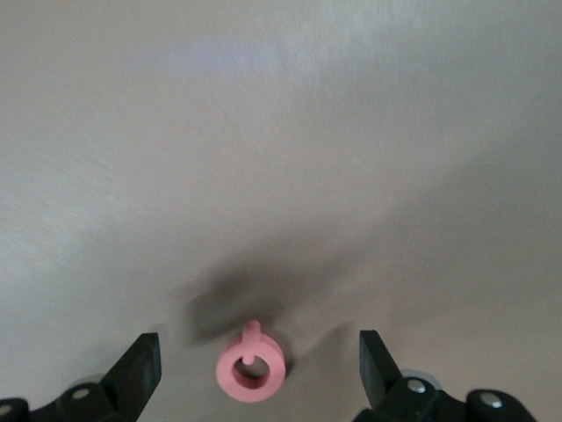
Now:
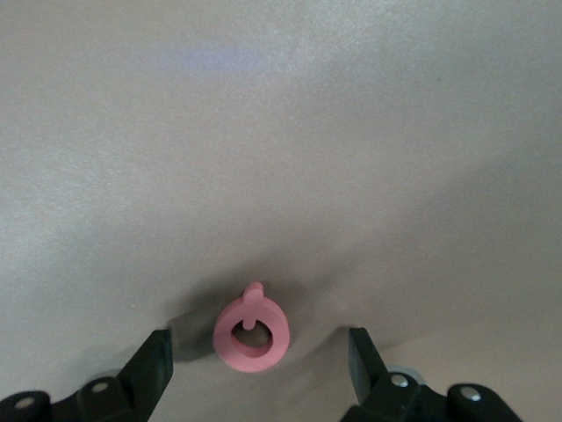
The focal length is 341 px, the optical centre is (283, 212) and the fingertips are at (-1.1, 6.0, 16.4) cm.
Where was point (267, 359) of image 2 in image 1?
[266, 389]
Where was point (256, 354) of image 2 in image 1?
[256, 385]
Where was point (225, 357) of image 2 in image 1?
[227, 389]
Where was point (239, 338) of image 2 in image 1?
[240, 370]
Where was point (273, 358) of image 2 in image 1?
[272, 389]
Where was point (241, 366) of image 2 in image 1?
[241, 396]
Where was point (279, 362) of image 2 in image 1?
[278, 391]
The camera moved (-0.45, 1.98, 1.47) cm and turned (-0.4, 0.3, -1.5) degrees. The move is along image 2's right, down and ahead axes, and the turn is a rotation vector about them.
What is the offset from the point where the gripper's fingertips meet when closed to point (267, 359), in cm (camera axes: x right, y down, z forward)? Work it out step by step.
Same point in image 1: (266, 389)
Lens distortion: small
With the camera's turn undone = (266, 389) rotated by (0.4, -0.3, 1.5) degrees = (260, 386)
Shift in y = 386 − 359 = 27 px
Pixels from centre = 386 − 212 = 174 px
Depth = (focal length × move down − pixels from centre × move ahead) / shift = (341 × 1.98 − 174 × 1.47) / 27 = (675.18 − 255.78) / 27 = 419.4 / 27 = 15.5 cm
Right of the camera = (x − centre x) × depth / focal length = (267 − 283) × 15.5 / 341 = -0.7 cm
Down from the camera = (y − centre y) × depth / focal length = (359 − 212) × 15.5 / 341 = 6.7 cm
From the fingertips = (right, down, depth) − fingertips = (-0.7, 6.7, 15.5) − (-1.1, 6.0, 16.4) = (0.4, 0.7, -0.9) cm
Would closing now pinch that exact spot? yes
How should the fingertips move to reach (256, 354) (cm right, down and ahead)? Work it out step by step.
Same point in image 1: (256, 385)
Lens distortion: small
With the camera's turn undone = (256, 385) rotated by (0.4, -0.3, 1.5) degrees = (250, 381)
Shift in y = 381 − 354 = 27 px
Pixels from centre = 381 − 212 = 169 px
Depth = (focal length × move down − pixels from centre × move ahead) / shift = (341 × 1.98 − 169 × 1.47) / 27 = (675.18 − 248.43) / 27 = 426.75 / 27 = 15.8 cm
Right of the camera = (x − centre x) × depth / focal length = (256 − 283) × 15.8 / 341 = -1.3 cm
Down from the camera = (y − centre y) × depth / focal length = (354 − 212) × 15.8 / 341 = 6.6 cm
From the fingertips = (right, down, depth) − fingertips = (-1.3, 6.6, 15.8) − (-1.1, 6.0, 16.4) = (-0.2, 0.6, -0.6) cm
Would closing now pinch that exact spot? yes
